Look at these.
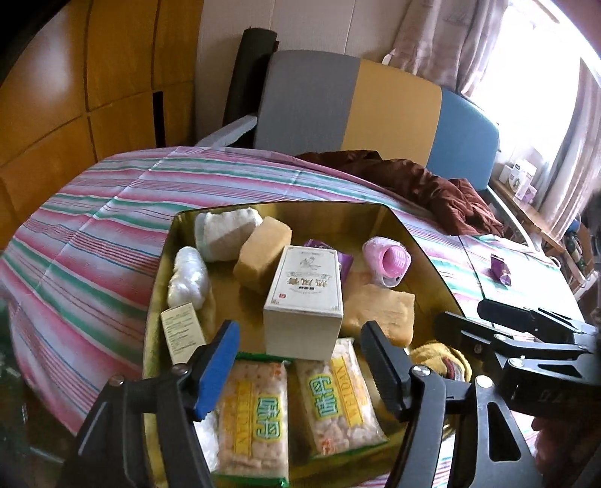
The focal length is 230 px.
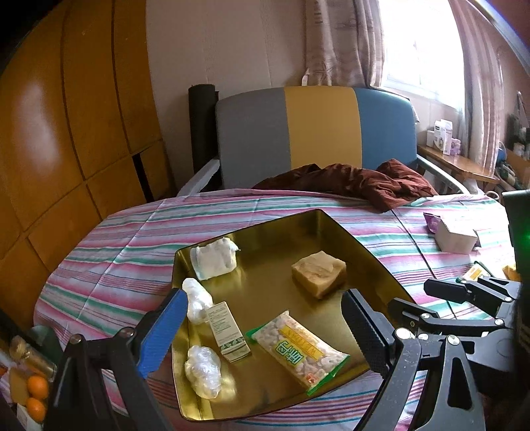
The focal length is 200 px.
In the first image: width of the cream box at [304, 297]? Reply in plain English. My estimate is 5.1 cm.
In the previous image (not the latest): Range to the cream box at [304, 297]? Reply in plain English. About 15.7 cm.
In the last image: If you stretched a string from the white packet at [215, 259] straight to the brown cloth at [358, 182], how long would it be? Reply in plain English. Just about 38.9 cm.
